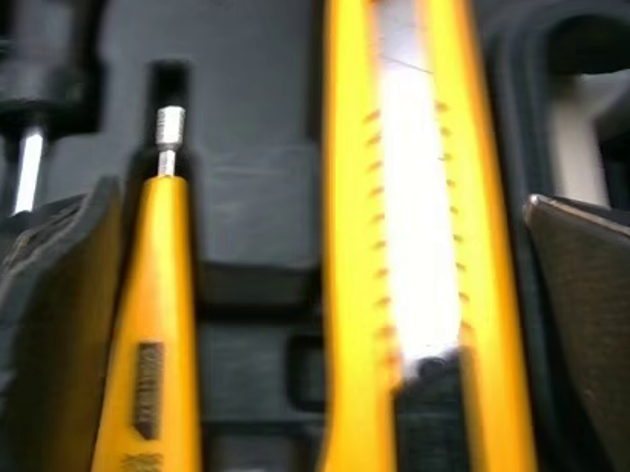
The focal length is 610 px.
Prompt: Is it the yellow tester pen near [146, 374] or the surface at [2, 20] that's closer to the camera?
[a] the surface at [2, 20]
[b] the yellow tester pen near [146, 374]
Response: [b] the yellow tester pen near [146, 374]

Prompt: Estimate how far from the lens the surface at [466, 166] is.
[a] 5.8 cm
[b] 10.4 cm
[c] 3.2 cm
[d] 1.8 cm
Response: [b] 10.4 cm

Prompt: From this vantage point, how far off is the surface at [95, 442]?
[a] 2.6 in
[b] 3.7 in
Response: [b] 3.7 in

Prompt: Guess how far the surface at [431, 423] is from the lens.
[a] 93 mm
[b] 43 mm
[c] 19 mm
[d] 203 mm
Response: [a] 93 mm

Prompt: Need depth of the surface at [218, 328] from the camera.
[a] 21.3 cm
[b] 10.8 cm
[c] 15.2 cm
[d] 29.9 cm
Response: [b] 10.8 cm

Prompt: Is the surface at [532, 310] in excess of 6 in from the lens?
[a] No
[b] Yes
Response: [a] No

